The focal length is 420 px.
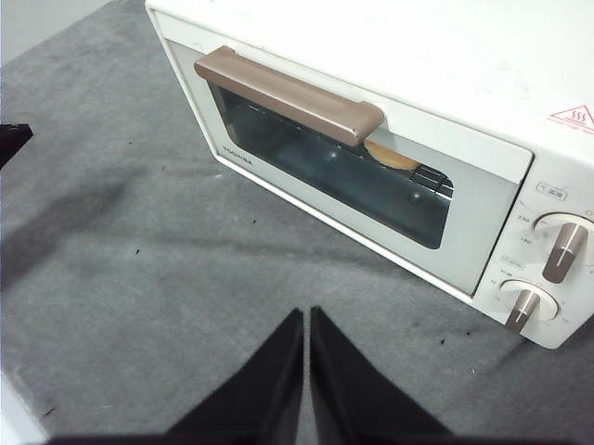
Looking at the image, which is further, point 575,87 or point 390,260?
point 390,260

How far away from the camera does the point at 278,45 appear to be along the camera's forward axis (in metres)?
0.258

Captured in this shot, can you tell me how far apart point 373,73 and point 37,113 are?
57.7 centimetres

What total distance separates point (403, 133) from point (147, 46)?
0.584m

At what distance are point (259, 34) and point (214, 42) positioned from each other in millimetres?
47

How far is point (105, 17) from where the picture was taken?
756 mm

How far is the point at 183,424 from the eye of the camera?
7.0 centimetres

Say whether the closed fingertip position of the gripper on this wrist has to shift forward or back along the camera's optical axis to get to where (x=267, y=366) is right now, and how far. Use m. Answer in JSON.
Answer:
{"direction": "back", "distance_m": 0.036}

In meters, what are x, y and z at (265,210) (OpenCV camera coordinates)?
(-0.041, -0.011, 0.449)

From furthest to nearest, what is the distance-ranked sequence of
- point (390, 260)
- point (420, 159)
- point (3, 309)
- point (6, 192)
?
point (6, 192), point (3, 309), point (390, 260), point (420, 159)

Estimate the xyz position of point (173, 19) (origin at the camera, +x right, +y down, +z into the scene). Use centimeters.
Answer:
(-9.8, -15.1, 31.3)

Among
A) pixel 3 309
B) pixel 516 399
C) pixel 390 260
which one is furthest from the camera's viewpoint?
pixel 3 309

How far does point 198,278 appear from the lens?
1.350ft

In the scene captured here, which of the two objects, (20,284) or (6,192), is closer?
(20,284)

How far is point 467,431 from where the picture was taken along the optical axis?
0.305 meters

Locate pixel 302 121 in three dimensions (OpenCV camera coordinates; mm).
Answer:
(-1, -59, 247)

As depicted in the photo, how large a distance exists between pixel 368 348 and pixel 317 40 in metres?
0.240

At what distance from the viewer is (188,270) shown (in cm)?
41.9

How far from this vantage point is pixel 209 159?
506mm

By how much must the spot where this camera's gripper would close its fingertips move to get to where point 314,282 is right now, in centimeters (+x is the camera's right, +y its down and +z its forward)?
(0.8, 2.8, 26.8)

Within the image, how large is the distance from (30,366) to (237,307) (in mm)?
195

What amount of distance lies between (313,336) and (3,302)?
44.6cm

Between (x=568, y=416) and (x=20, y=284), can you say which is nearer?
(x=568, y=416)

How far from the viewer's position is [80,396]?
1.182ft

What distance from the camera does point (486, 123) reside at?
199mm

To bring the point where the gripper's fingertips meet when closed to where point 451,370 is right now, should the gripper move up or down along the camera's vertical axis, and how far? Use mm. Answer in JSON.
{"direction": "down", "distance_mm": 88}

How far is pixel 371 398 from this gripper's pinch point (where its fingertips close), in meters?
0.049
